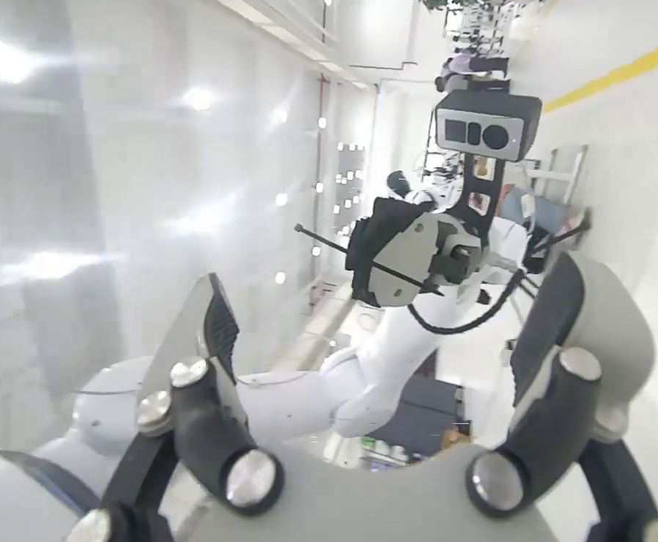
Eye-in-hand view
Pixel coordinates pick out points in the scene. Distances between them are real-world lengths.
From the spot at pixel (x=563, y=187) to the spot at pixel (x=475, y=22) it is 4.71 m.
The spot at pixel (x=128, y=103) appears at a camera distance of 4.54 m.
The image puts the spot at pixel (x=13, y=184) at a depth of 3.87 m.
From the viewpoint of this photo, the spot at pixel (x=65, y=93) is 4.04 m away.
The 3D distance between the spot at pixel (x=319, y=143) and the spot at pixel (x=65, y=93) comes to 4.88 m.
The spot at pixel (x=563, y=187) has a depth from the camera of 2.30 m.
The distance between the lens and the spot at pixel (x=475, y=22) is 5.09 m.
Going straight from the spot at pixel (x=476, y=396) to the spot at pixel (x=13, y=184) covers 5.98 m.
